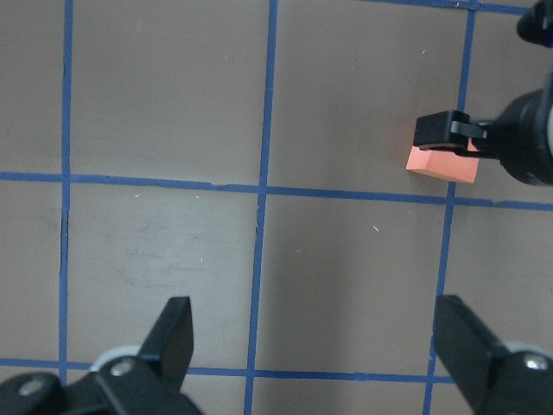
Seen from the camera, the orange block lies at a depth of 18 inches.
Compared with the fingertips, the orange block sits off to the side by 6 inches to the right.
